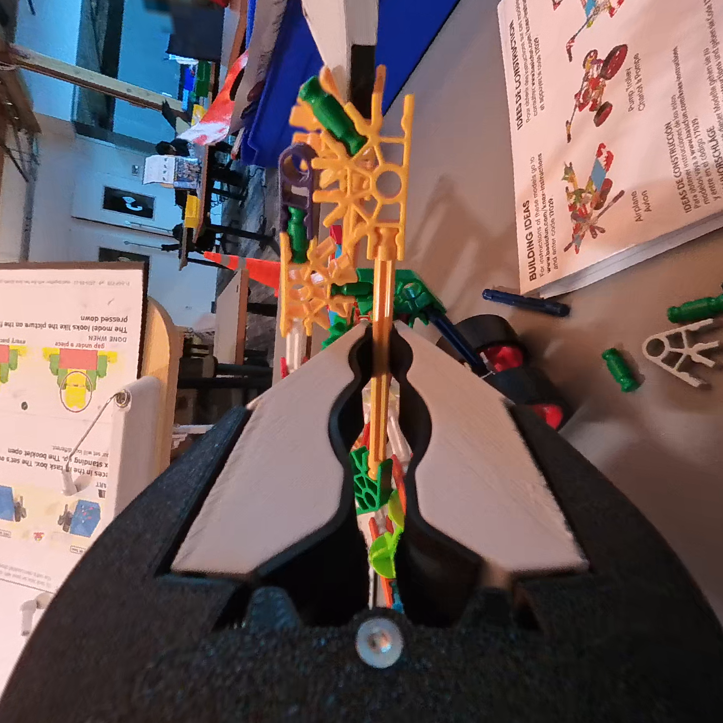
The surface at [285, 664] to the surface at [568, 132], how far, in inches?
8.3 inches
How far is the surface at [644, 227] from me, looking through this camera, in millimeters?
145 millimeters
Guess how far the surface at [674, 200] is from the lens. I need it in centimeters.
13.7 centimeters
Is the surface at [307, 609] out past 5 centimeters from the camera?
Yes
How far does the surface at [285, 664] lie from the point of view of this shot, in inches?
1.9 inches
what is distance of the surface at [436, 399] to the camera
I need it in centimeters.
9.6 centimeters
